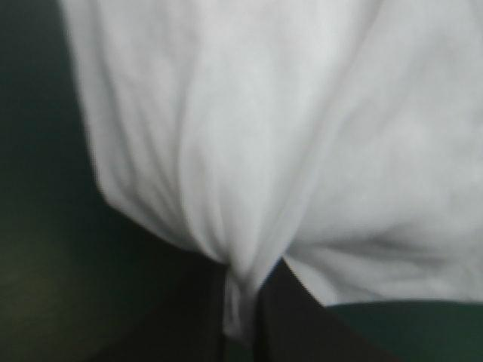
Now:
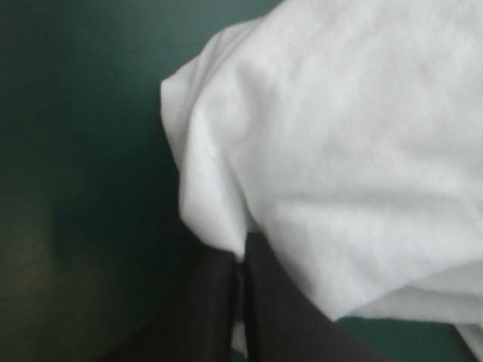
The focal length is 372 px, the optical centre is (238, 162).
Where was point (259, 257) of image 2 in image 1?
on the gripper
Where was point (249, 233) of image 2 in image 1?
moved
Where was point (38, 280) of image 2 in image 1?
out of view
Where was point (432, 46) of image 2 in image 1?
out of view
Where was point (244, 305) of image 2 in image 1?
on the gripper
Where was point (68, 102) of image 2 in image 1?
out of view
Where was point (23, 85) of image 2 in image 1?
out of view
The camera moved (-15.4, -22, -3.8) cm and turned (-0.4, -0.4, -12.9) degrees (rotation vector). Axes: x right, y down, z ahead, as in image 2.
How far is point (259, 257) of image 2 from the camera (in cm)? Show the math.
Same point in image 1: it moves with the camera, so can't triangulate
Depth by eye: about 9.8 cm
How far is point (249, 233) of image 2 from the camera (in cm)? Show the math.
Same point in image 1: it moved, so can't triangulate
Depth by eye: about 11.6 cm
